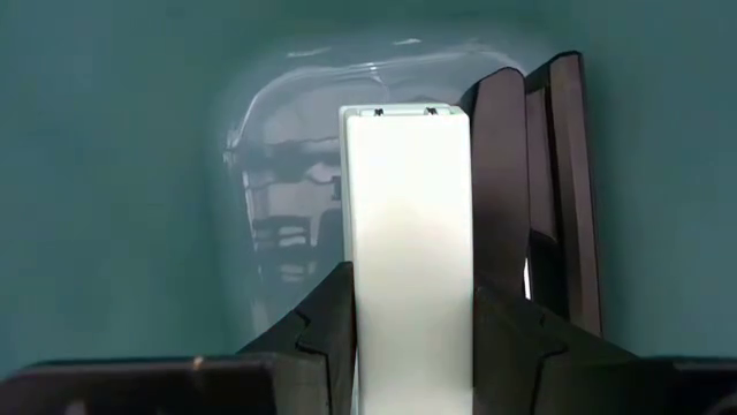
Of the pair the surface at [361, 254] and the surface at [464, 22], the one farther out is the surface at [464, 22].
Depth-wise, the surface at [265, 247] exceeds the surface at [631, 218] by 2.5 cm.
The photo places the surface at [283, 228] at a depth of 15.7 cm.
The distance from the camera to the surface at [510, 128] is 13.0 cm.
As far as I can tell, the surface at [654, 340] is 13.0 cm from the camera.
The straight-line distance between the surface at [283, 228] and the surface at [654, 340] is 14.5 cm.
